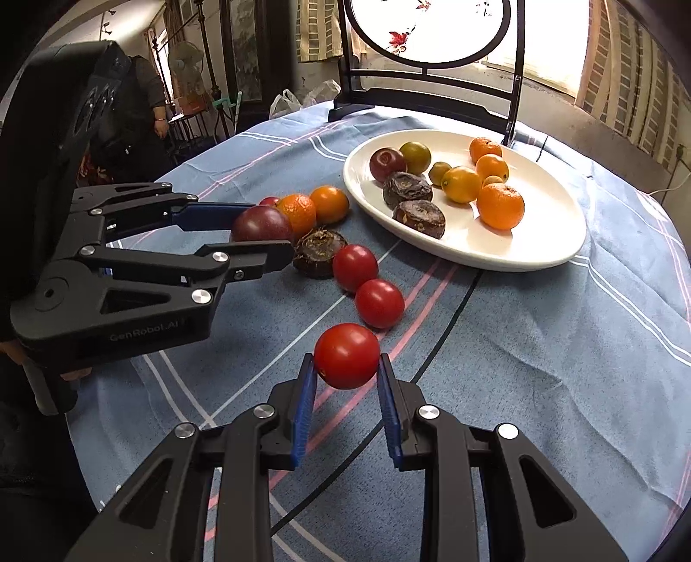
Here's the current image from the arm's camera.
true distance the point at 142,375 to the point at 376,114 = 22.1 in.
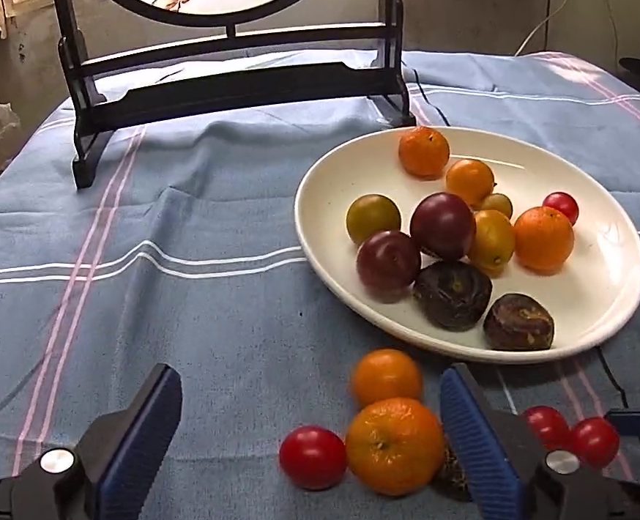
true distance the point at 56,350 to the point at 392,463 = 8.4 in.
